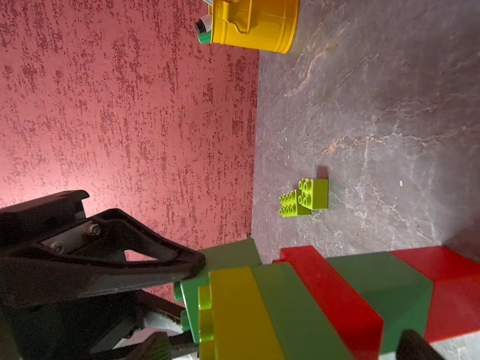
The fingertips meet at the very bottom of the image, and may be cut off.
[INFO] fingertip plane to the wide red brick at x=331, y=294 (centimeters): 1.6
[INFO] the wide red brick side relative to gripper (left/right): right
